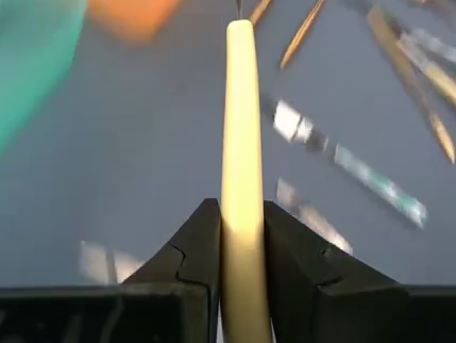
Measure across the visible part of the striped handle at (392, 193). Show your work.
Physical size ≈ 12.4 cm
Edge pixels: (335, 150), (426, 219)
Size in the image = √((426 - 335)² + (219 - 150)²) = 114 px
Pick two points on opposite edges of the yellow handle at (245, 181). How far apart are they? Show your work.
Physical size ≈ 1.0 cm
Edge pixels: (222, 183), (262, 181)
Size in the image = √((262 - 222)² + (183 - 181)²) = 40 px
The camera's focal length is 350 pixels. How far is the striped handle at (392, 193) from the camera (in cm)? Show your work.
Depth = focal length · physical size / size in the image = 350 · 12.4 / 114 = 38.1 cm
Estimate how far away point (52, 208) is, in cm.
25.4
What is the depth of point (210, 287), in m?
0.062
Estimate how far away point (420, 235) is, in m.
0.354
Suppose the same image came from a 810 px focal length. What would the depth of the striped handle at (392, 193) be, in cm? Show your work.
Depth = focal length · physical size / size in the image = 810 · 12.4 / 114 = 88.1 cm
